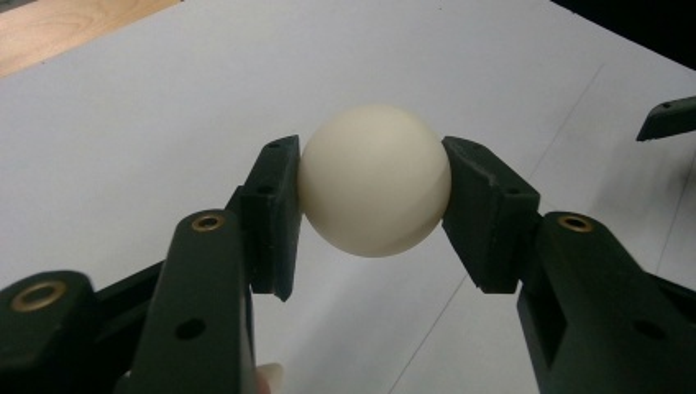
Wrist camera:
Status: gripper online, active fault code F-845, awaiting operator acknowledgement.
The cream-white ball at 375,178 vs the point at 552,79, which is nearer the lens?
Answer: The cream-white ball at 375,178
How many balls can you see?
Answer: You can see one ball.
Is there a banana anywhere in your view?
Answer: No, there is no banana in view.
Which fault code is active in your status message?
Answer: F-845
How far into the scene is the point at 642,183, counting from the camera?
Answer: 258 millimetres
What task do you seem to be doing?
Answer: Gripping and holding a ball.
